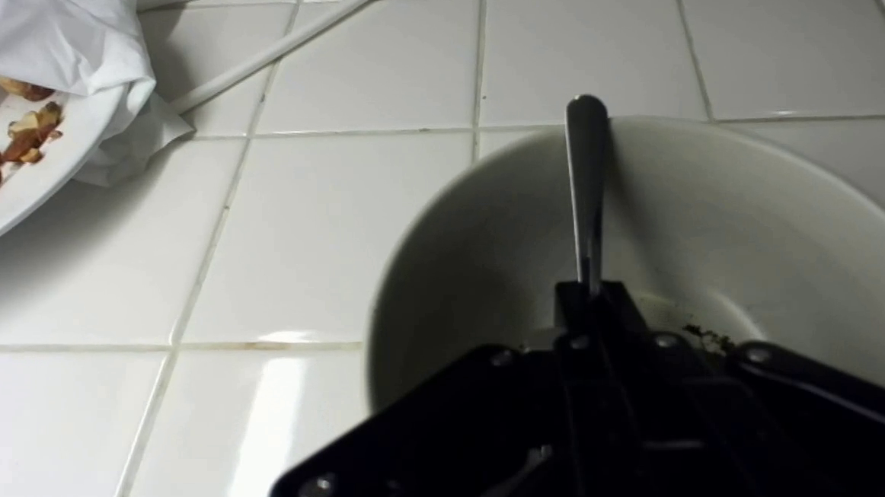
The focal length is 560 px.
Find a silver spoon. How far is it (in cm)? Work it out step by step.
Location: (586, 186)
Edge pixels: (584, 94), (601, 279)
Size in pixels = √((601 − 584)² + (279 − 94)²) = 186 px
True size ≈ 5.7 cm
Depth = focal length × true size ÷ size in pixels = 560 × 5.7 ÷ 186 = 17.2 cm
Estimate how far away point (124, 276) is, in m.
0.237
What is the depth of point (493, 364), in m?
0.117
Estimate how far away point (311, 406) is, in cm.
20.0
